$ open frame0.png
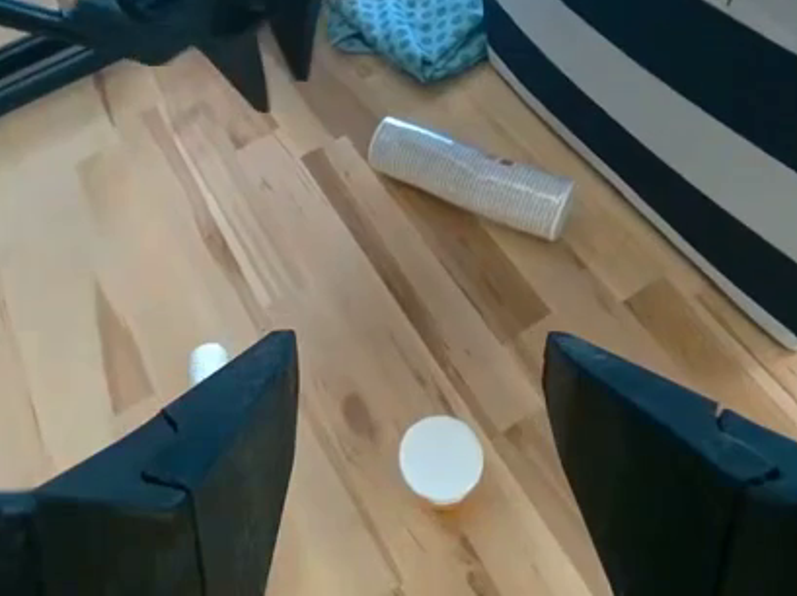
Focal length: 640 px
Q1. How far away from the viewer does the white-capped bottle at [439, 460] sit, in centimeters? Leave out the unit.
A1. 34.4

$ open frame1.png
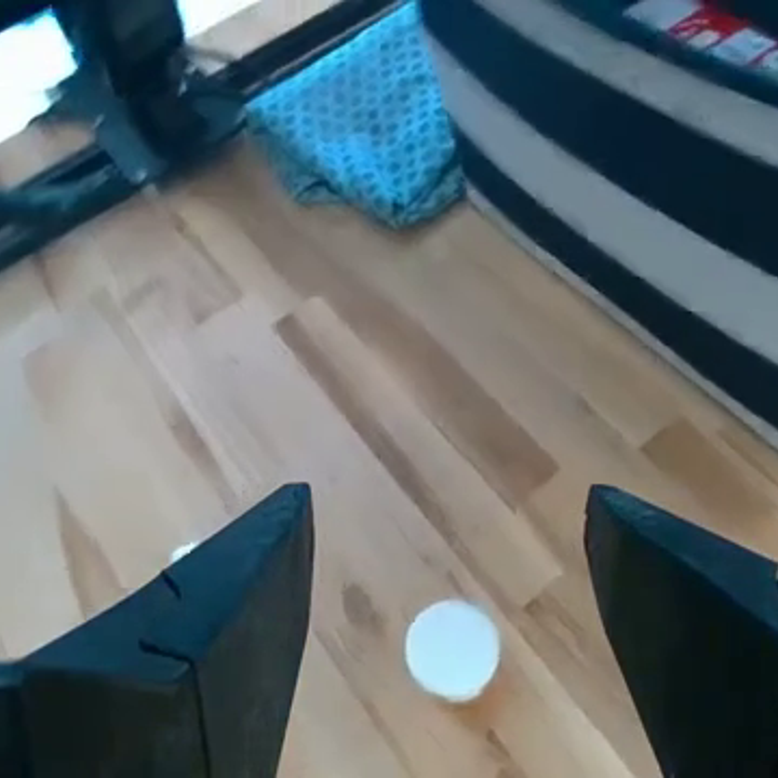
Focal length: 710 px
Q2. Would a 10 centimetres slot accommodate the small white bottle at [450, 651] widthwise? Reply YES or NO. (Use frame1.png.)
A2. YES

